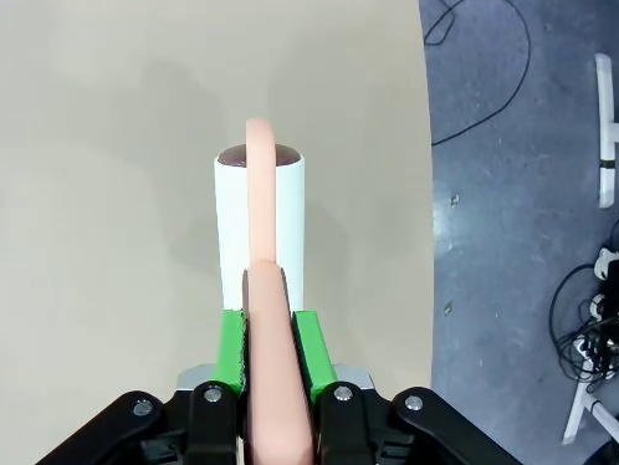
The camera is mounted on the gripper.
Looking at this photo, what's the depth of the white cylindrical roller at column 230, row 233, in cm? approximately 19.8 centimeters
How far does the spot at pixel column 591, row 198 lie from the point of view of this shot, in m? approximately 1.159 meters
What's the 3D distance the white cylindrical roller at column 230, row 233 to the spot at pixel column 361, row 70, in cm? approximately 16.7 centimeters
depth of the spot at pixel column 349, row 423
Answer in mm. approximately 96 millimeters
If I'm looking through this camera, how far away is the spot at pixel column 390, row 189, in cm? approximately 32.1 centimeters
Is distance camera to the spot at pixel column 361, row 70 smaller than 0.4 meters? yes
